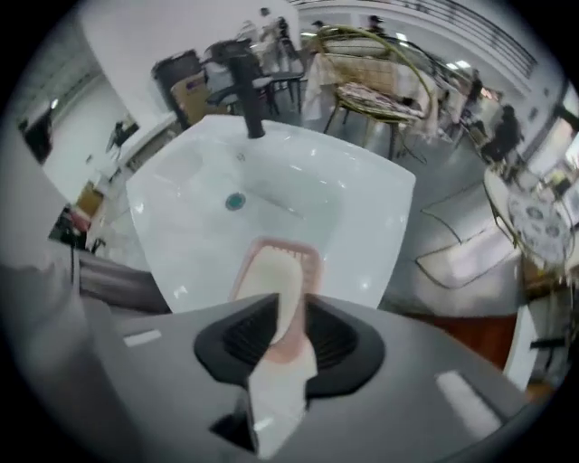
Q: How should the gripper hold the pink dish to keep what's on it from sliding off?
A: Keep it level and move slowly.
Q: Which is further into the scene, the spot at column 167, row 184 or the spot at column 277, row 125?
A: The spot at column 167, row 184
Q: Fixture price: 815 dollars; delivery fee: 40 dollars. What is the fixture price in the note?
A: 815 dollars
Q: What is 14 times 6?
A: 84
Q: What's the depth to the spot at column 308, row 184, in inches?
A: 9.5 inches
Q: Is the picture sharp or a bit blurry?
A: A bit blurry.
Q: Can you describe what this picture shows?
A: A wide-angle view from a gripper holding a pink dish with a pale bar on it over a white sink, with chairs, tables and people in the room behind.
